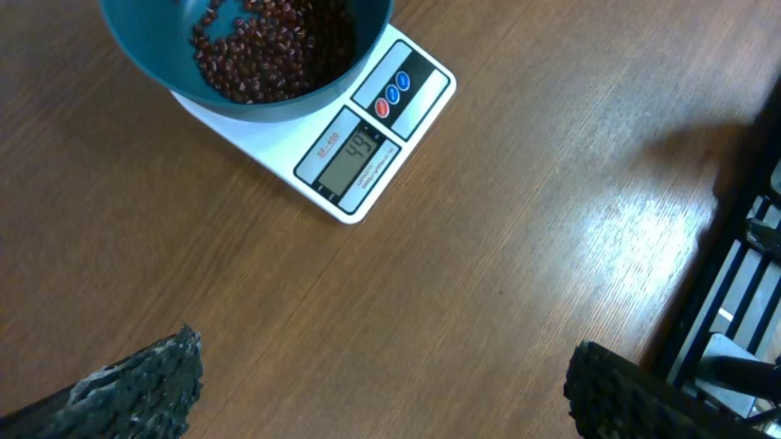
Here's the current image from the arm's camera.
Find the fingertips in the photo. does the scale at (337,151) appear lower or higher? Higher
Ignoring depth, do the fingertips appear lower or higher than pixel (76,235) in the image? Lower
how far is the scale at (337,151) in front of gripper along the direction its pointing 22.3cm
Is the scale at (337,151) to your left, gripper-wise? Yes
